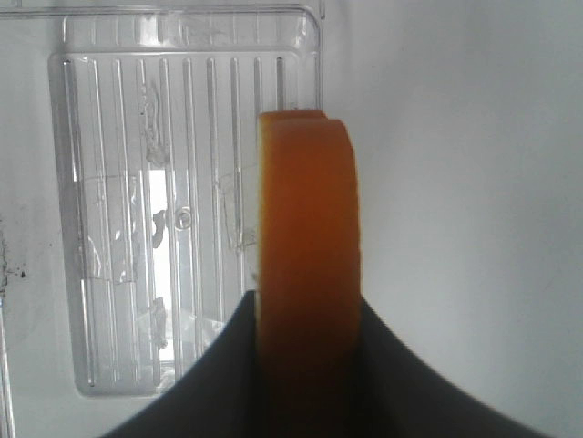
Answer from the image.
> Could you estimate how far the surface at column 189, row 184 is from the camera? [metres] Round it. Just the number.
0.22
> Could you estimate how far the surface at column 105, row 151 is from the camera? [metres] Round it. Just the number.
0.22
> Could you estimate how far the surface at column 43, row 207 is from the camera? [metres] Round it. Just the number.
0.22
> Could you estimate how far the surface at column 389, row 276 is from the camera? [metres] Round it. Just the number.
0.22
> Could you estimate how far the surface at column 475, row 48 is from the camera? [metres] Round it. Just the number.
0.21
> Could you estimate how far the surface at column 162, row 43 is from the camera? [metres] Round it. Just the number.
0.21
